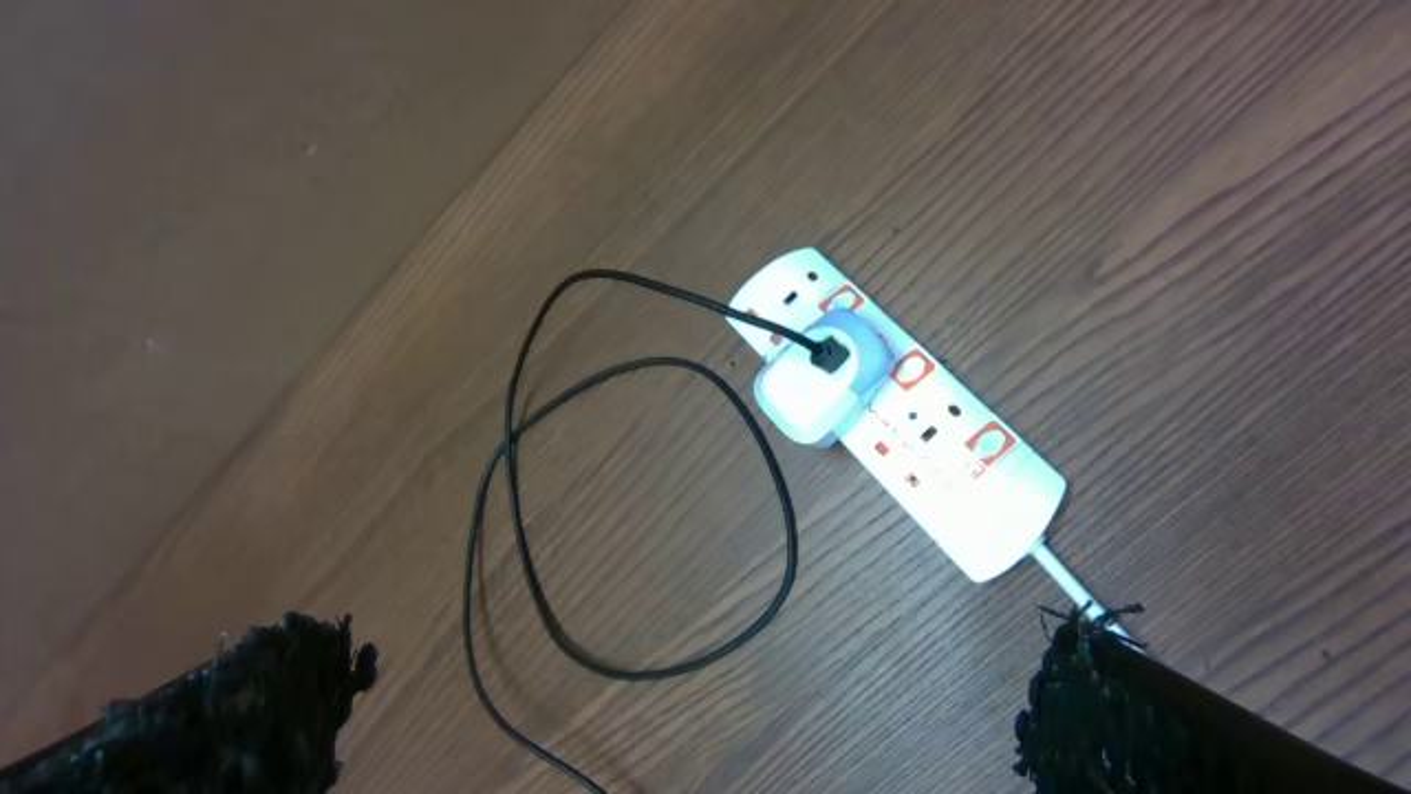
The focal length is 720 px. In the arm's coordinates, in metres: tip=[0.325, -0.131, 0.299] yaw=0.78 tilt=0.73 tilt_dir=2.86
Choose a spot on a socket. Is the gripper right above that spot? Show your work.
Socket: at (938, 442)
Going straight down, the gripper lands at: (937, 567)
Offset right in the image ≈ 0.006 m
Offset up in the image ≈ 0.062 m
Image right, in the arm's axes = (cos(yaw), sin(yaw)) = (cos(0.78), sin(0.78)) = (0.711, 0.703)
Image up, in the arm's axes = (-sin(yaw), cos(yaw)) = (-0.703, 0.711)
Move = offset right × image right + offset up × image up = 0.006 × (0.711, 0.703) + 0.062 × (-0.703, 0.711) = (-0.039, 0.048) m
Target = tip + move = (0.325, -0.131) + (-0.039, 0.048) = (0.286, -0.083) m
Distance to move = √((-0.039)² + 0.048²) = 0.062 m
Lined up (within 0.02 m)? 0.062 ≥ 0.02, so no
